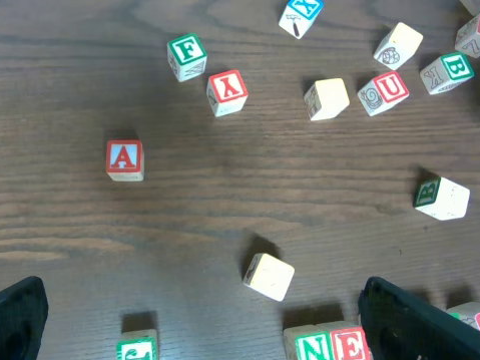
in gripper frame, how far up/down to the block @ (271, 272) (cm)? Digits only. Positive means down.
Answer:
11.7
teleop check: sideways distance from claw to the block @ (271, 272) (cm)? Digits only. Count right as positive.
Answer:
5.9
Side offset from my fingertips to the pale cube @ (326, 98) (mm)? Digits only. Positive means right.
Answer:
122
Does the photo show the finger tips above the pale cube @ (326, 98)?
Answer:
no
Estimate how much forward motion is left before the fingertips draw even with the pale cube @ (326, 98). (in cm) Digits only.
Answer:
24.9
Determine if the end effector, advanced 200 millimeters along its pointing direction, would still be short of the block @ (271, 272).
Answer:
no
